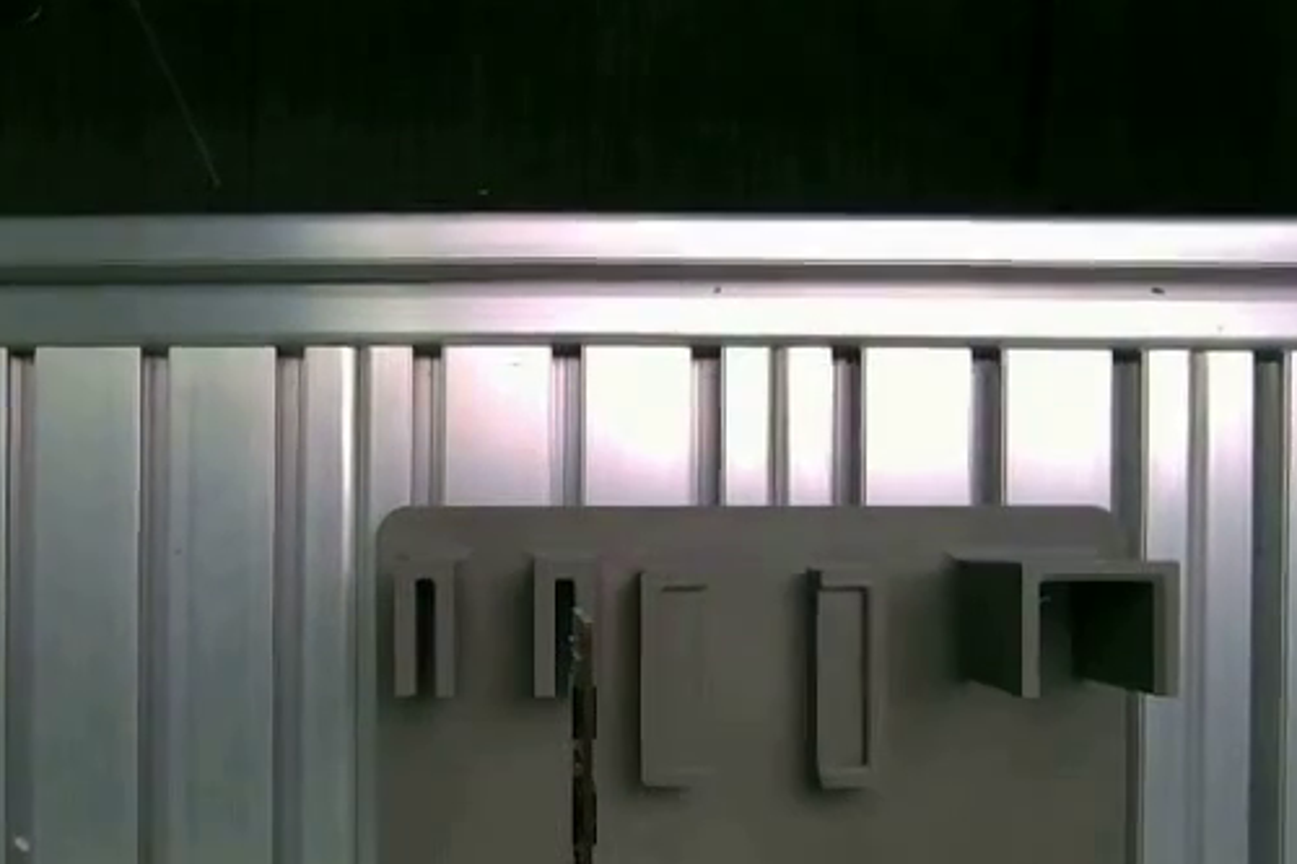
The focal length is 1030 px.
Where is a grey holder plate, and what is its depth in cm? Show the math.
Position in the image: (867, 797)
Opposite edges: (382, 828), (1132, 828)
Apparent span = 1132 - 382 = 750 px
Actual span ≈ 20.7 cm
Depth = focal length · actual span / apparent span = 1030 · 20.7 / 750 = 28.4 cm
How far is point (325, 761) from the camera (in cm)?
29.2
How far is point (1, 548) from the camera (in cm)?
29.4
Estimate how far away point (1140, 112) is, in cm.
103.9
